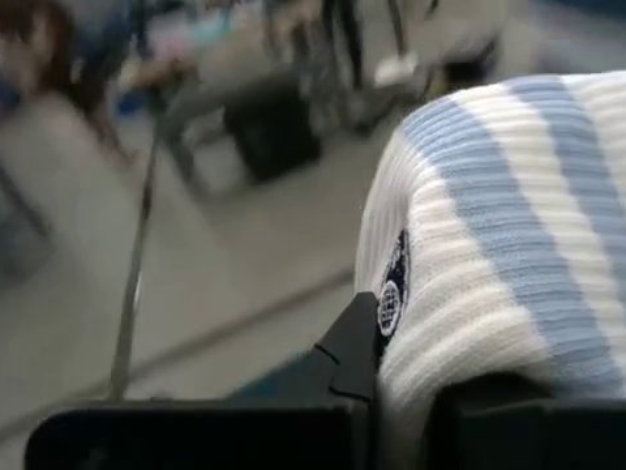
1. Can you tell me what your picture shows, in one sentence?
A white and light blue striped knit fabric with a dark emblem is right by the black gripper, while the floor and the rest of the room are blurred by motion.
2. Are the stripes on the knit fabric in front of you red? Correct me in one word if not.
Blue
3. What's the distance to the spot at pixel 128,67 from the camera position in feet?
approx. 9.0 feet
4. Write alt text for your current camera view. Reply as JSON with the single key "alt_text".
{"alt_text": "Striped ribbed knit fabric close to a black gripper, with a blurry room behind it"}
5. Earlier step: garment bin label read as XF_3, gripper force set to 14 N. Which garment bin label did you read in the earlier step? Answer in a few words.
Label XF_3
6. is the white-and-blue ribbed knit cloth at 549,222 nearer to camera compared to the spot at pixel 114,346
yes
